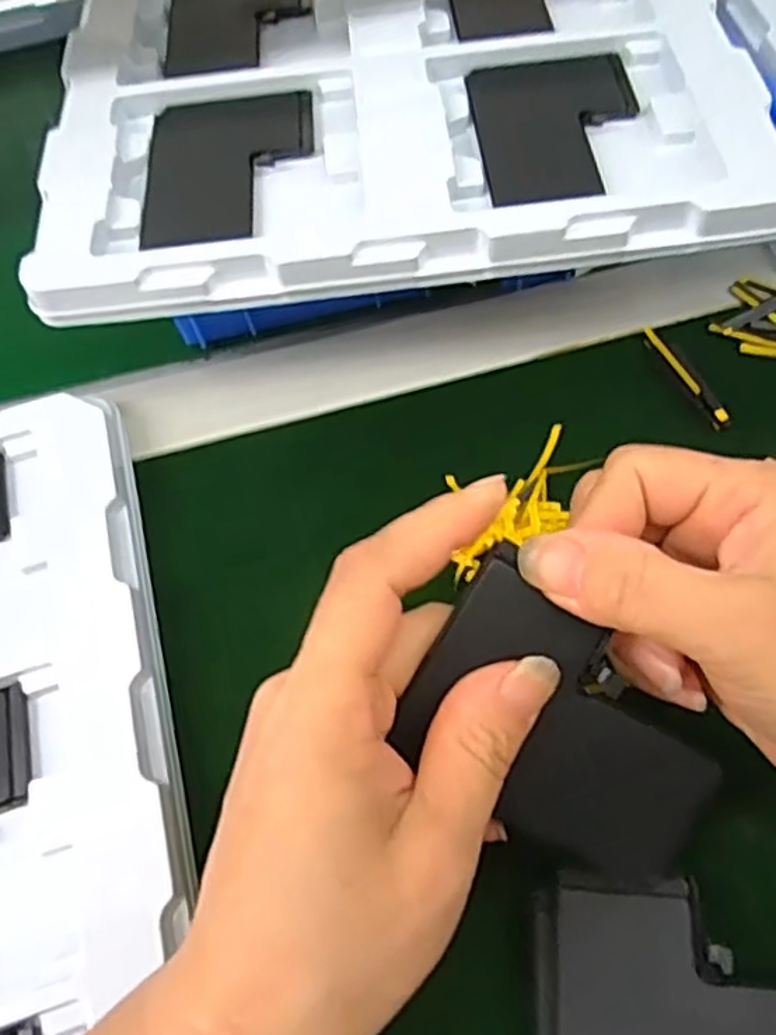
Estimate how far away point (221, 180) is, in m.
0.313
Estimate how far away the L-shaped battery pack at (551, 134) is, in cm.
31.6
